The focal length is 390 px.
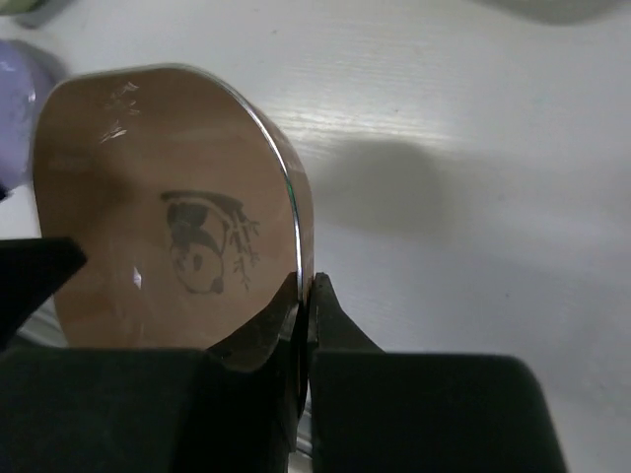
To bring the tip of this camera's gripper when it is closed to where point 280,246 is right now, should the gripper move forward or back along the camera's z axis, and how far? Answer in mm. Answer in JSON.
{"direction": "forward", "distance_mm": 28}

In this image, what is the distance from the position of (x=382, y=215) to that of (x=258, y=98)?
0.131 meters

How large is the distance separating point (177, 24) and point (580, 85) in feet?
0.976

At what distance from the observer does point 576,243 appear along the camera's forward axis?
230 millimetres

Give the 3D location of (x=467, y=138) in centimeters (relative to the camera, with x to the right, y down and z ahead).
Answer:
(9.1, -6.1, 24.5)

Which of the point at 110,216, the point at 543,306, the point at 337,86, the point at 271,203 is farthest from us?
the point at 337,86

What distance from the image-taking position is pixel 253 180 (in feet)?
0.573

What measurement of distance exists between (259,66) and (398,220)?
157 mm

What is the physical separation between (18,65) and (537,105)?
0.474 m

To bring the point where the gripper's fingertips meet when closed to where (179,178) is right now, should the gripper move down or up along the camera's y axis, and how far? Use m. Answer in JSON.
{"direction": "up", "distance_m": 0.046}

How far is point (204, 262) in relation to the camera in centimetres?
19.3

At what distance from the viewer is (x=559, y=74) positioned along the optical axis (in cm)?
22.1

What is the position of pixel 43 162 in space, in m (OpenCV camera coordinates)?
(-0.125, -0.032, 0.170)

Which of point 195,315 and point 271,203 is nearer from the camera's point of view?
point 271,203

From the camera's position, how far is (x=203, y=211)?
7.41 inches

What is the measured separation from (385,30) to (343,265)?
0.165m

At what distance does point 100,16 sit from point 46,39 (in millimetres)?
76

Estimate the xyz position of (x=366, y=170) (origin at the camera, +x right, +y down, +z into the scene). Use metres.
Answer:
(0.030, -0.044, 0.273)

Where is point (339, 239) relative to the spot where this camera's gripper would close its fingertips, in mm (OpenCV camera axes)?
(17, -14, 139)

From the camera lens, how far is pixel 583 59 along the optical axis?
0.709ft

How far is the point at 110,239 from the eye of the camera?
197 millimetres

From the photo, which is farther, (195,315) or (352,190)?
(352,190)

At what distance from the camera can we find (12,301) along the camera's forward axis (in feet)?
0.451

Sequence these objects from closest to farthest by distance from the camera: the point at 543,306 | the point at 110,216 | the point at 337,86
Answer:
1. the point at 110,216
2. the point at 543,306
3. the point at 337,86

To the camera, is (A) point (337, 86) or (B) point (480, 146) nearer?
(B) point (480, 146)

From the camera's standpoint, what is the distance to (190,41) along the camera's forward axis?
31.4 cm

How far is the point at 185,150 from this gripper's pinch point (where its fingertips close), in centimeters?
8.8
